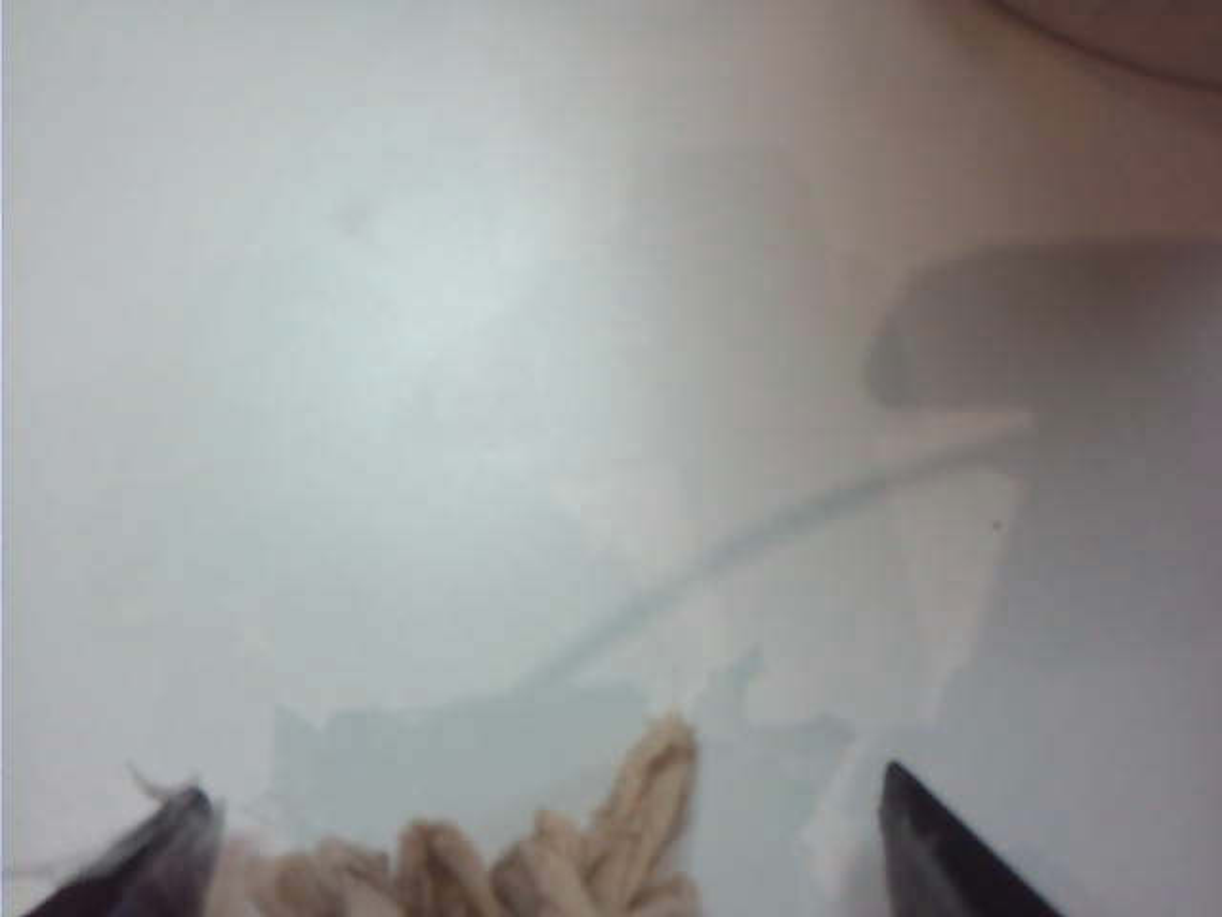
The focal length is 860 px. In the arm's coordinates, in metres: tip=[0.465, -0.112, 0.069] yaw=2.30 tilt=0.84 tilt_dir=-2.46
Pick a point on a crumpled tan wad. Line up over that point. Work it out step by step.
Crumpled tan wad: at (556, 849)
Where the gripper would land: (547, 797)
Error right in the image ≈ 0.001 m
Error up in the image ≈ -0.006 m
Image right, in the arm's axes = (cos(yaw), sin(yaw)) = (cos(2.30), sin(2.30)) = (-0.666, 0.746)
Image up, in the arm's axes = (-sin(yaw), cos(yaw)) = (-0.746, -0.666)
Move = error right × image right + error up × image up = 0.001 × (-0.666, 0.746) + (-0.006) × (-0.746, -0.666) = (0.004, 0.005) m
New position = tip + move = (0.465, -0.112) + (0.004, 0.005) = (0.469, -0.107) m
Distance to move = √(0.004² + 0.005²) = 0.006 m
Lined up already (within 0.02 m)? 0.006 < 0.02, so yes
